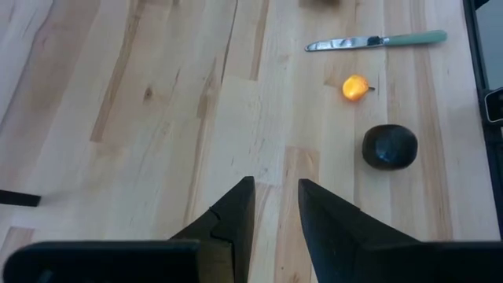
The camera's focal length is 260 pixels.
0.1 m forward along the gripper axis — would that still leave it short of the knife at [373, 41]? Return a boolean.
True
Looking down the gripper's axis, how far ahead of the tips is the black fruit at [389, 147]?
Roughly 6.2 in.
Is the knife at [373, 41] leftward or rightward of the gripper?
Right, no doubt.
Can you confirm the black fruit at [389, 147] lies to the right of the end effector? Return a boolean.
True
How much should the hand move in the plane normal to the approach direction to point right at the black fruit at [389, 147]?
Move 5.3 in to the right and 1.6 in down.
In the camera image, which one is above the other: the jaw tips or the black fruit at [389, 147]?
In the camera image, the black fruit at [389, 147] is above the jaw tips.
